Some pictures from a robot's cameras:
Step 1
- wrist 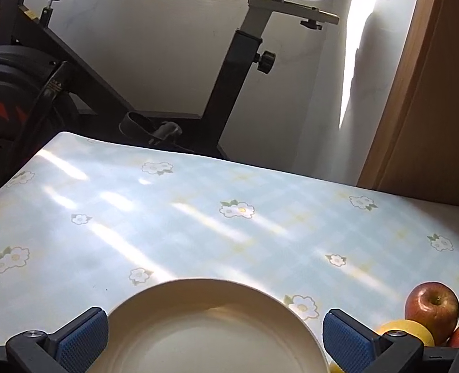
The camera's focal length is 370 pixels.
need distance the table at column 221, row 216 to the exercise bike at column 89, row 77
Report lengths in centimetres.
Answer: Roughly 57.9 cm.
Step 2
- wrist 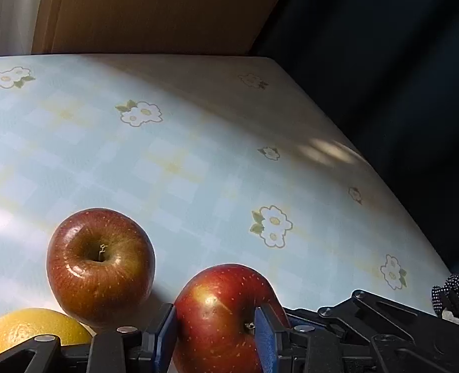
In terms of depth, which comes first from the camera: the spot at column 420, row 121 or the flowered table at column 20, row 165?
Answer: The flowered table at column 20, row 165.
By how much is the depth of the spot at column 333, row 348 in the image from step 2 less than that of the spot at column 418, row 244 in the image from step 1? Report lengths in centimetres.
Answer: 38.7 cm.
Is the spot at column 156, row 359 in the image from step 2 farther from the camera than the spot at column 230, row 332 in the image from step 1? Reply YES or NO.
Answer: NO.
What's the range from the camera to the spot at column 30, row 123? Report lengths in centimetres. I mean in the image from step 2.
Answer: Roughly 27.6 cm.
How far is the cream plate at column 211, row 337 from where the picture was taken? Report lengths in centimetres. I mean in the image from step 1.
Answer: Roughly 31.3 cm.
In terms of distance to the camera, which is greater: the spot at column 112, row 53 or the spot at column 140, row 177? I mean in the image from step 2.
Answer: The spot at column 112, row 53.
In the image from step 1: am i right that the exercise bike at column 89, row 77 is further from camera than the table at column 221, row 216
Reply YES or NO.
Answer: YES.
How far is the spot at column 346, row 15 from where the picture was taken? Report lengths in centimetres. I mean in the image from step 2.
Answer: Roughly 49.1 cm.
